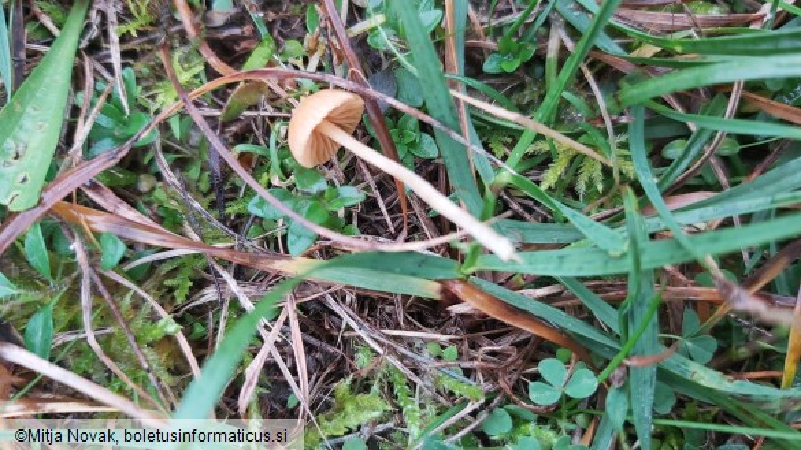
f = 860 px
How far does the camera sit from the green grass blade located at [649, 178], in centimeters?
15.4
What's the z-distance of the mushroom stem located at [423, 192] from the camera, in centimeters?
14.2
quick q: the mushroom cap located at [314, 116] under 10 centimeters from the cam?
no
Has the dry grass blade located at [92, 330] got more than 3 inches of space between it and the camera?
yes
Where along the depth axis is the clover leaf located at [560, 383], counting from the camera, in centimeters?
15.8
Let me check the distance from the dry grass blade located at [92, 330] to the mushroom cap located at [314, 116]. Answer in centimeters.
6.1
